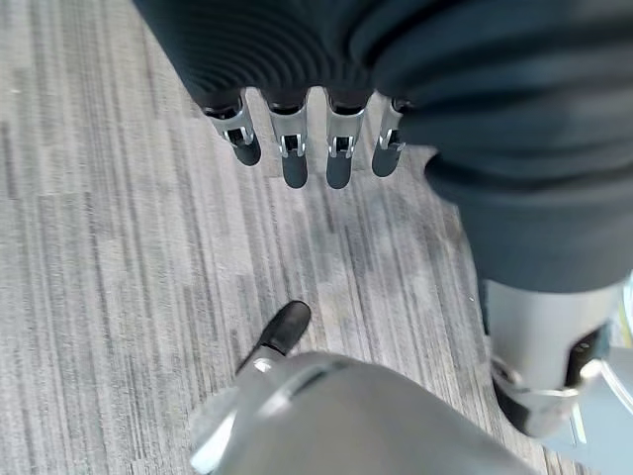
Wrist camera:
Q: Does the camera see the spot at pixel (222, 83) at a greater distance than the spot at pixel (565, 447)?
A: no
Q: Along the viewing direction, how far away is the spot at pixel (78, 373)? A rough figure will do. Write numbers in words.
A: forty-six centimetres
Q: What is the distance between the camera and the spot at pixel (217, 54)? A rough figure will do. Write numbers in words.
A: seven centimetres
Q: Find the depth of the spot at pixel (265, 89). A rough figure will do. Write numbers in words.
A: eight centimetres
